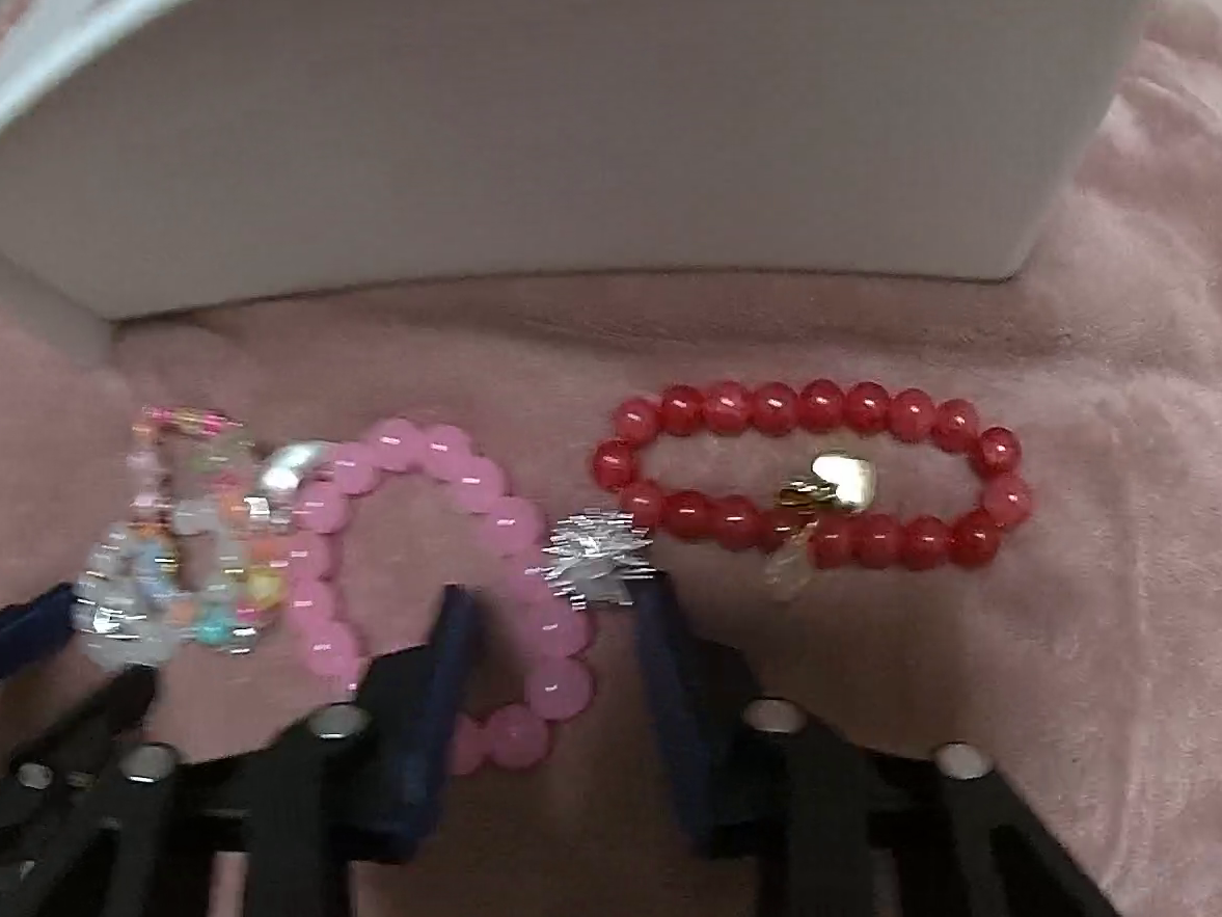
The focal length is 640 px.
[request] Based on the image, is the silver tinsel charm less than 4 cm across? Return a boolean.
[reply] true
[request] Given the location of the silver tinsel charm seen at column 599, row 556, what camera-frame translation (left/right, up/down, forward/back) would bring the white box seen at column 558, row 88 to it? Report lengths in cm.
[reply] right 0.8, down 7.1 and forward 3.2
